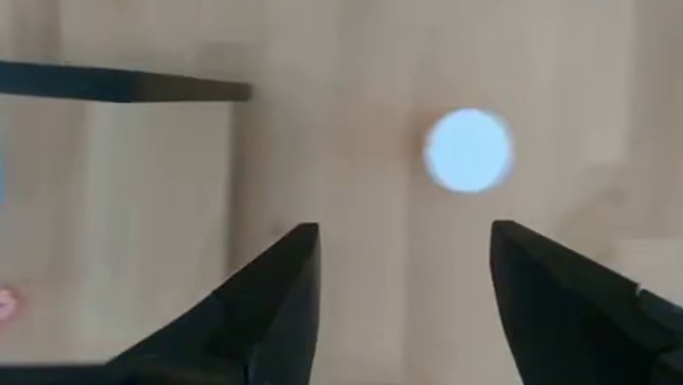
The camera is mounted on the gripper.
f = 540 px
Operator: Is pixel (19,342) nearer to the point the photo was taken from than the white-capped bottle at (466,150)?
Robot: no
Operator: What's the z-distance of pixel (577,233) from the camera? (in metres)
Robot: ~0.352 m
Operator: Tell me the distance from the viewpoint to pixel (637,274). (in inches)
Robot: ~13.9 in
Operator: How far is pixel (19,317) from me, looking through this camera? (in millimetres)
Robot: ~345 mm
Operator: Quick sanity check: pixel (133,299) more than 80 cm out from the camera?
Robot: no
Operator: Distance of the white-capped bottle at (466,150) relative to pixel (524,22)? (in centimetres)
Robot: ~11.1 cm
